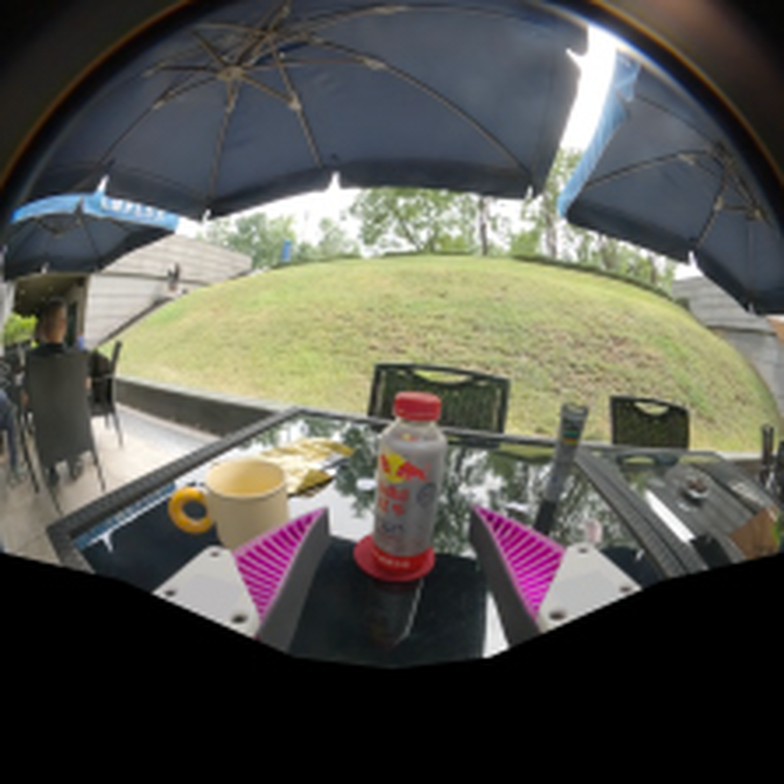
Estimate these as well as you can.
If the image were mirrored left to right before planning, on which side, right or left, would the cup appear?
Right.

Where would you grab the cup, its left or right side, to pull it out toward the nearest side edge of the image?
Left.

